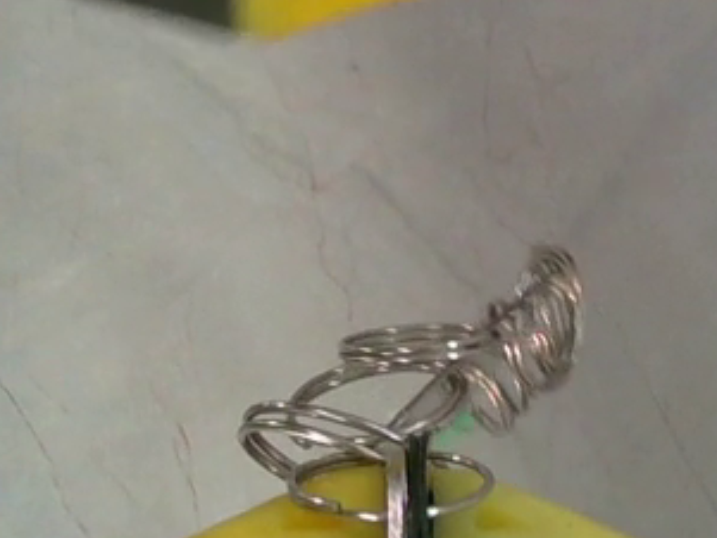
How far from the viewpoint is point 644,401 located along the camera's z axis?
0.33 metres

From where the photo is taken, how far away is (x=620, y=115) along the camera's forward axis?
0.37 meters

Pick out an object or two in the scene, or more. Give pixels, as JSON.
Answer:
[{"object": "keyring", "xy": [434, 391]}]

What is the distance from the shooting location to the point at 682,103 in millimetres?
370

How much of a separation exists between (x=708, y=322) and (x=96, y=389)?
215 mm

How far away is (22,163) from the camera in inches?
13.21

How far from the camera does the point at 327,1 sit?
0.11m

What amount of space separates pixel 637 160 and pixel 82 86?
8.42 inches

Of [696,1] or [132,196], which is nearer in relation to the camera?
[132,196]

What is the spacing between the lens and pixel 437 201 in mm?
345

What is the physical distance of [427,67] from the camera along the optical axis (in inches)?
14.36

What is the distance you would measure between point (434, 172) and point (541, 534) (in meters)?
0.28

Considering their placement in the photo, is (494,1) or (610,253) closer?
(610,253)

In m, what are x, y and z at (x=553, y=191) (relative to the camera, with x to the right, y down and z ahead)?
(0.074, -0.030, 0.352)

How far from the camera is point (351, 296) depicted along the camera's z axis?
33.0 cm

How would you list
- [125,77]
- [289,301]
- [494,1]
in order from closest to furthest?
[289,301]
[125,77]
[494,1]

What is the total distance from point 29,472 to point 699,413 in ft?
0.73

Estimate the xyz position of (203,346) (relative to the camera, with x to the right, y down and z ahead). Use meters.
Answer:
(-0.051, 0.025, 0.319)
